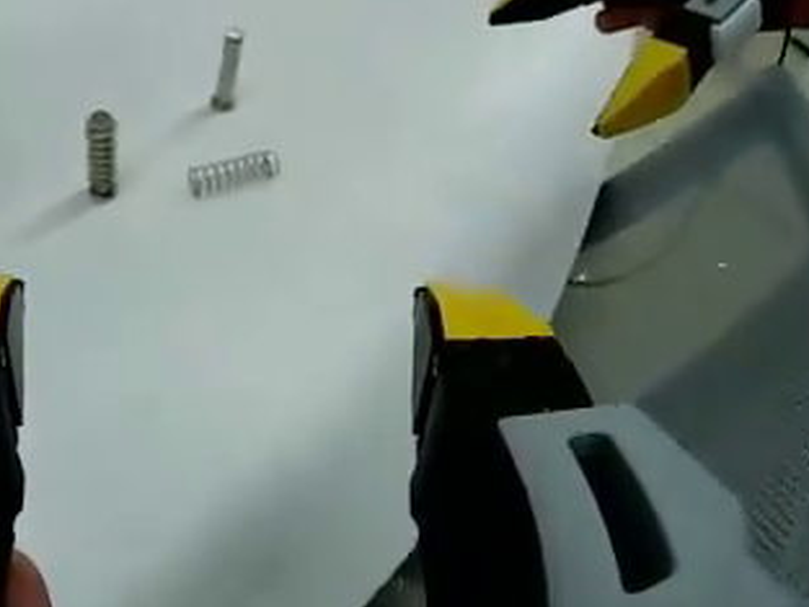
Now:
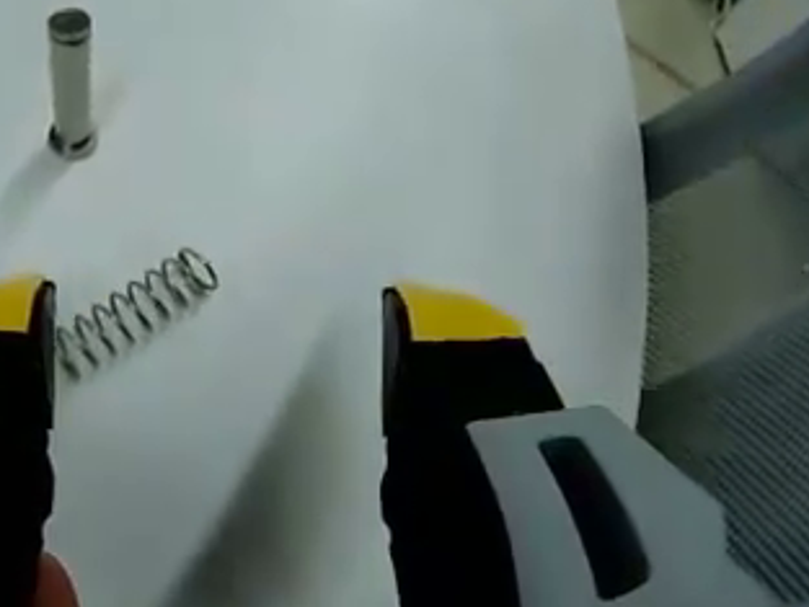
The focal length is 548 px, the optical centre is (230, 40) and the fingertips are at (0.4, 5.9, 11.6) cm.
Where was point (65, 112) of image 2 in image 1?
[223, 85]
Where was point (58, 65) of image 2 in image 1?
[228, 57]
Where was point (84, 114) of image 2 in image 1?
[230, 90]
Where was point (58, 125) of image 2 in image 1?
[216, 93]
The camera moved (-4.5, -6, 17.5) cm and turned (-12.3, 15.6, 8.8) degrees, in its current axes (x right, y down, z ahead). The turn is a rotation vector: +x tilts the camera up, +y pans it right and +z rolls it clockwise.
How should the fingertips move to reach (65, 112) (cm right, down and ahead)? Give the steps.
In image 1: (223, 85)
Lens distortion: small
Without the rotation = (223, 85) rotated by (12.3, -15.6, -8.8) degrees = (67, -22)
Shift in y = -22 - 112 = -134 px
Pixels from centre = -22 - 40 = -62 px
Depth = (focal length * move down - pixels from centre * move ahead) / shift = (548 * (-6) - (-62) * 17.5) / (-134) = (-3288 - (-1085)) / (-134) = -2203 / (-134) = 16.4 cm
Right of the camera: about -5.1 cm
Down from the camera: about 2.3 cm
From the fingertips = (right, down, depth) - fingertips = (-5.1, 2.3, 16.4) - (0.4, 5.9, 11.6) = (-5.5, -3.6, 4.8) cm
Between the fingers? no
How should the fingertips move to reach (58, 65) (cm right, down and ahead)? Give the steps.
In image 1: (228, 57)
Lens distortion: small
Without the rotation = (228, 57) rotated by (12.3, -15.6, -8.8) degrees = (67, -52)
Shift in y = -52 - 65 = -117 px
Pixels from centre = -52 - 40 = -92 px
Depth = (focal length * move down - pixels from centre * move ahead) / shift = (548 * (-6) - (-92) * 17.5) / (-117) = (-3288 - (-1610)) / (-117) = -1678 / (-117) = 14.3 cm
Right of the camera: about -4.7 cm
Down from the camera: about 0.7 cm
From the fingertips = (right, down, depth) - fingertips = (-4.7, 0.7, 14.3) - (0.4, 5.9, 11.6) = (-5.1, -5.2, 2.7) cm
Between the fingers? no
